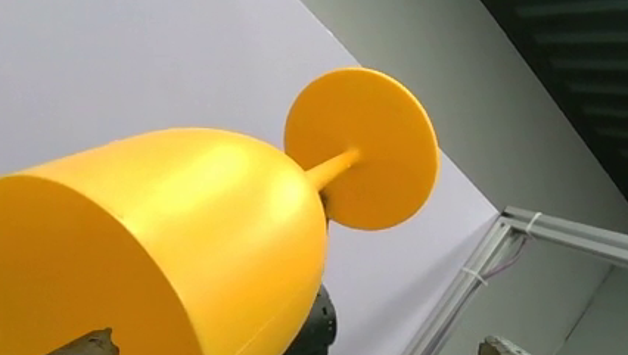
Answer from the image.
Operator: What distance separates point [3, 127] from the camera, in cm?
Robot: 66 cm.
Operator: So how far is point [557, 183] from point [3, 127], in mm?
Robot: 2670 mm.
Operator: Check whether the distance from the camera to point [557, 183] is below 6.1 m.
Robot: Yes.
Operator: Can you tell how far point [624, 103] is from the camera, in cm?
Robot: 257 cm.
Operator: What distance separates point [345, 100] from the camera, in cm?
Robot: 28 cm.
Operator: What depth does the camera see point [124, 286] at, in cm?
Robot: 14 cm.
